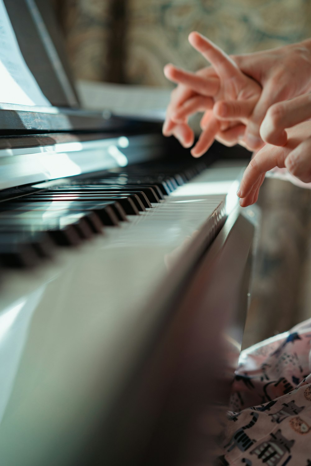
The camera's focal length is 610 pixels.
Q1. What distance is the black piano key at (120, 200) from the camera at? Answer in centimeters.
A1. 41.4

Q2. Estimate the distance between the camera and the spot at pixel (69, 355). Answer in centimeters.
A2. 29.0

Q3. For the log: distance between the black piano key at (120, 200) and the spot at pixel (69, 355)? Answer in centimeters.
A3. 14.9

